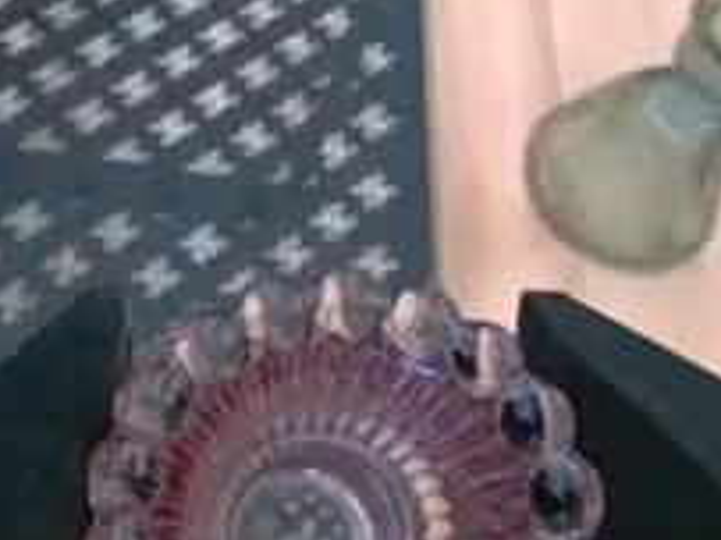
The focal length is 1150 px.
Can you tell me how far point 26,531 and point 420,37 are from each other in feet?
0.63

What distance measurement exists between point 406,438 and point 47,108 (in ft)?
0.47

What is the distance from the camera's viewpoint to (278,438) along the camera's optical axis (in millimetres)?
89

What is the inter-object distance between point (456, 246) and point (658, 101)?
0.08 metres

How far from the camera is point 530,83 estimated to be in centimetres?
43.0

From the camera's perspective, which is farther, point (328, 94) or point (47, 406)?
point (328, 94)

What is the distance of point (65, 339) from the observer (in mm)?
93

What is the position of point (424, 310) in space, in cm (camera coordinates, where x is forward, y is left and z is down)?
(9.1, -0.5, 0.3)

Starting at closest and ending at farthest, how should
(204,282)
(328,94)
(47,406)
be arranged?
(47,406), (204,282), (328,94)

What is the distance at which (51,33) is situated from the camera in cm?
22.0

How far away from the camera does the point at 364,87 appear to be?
0.769 ft

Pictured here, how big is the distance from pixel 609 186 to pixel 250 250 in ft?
0.69

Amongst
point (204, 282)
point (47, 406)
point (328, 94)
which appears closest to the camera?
point (47, 406)

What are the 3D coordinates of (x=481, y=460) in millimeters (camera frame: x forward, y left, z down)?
(89, -9, 14)

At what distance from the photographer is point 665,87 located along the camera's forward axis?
37.1cm

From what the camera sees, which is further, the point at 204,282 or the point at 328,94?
the point at 328,94

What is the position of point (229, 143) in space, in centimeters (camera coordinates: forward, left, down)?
(22.0, 2.6, -2.4)

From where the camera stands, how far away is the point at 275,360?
0.291 feet

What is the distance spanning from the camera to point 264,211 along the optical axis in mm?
215

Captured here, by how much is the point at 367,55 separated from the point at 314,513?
0.533 ft

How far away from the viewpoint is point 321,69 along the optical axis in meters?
0.23

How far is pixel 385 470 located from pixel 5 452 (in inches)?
1.17
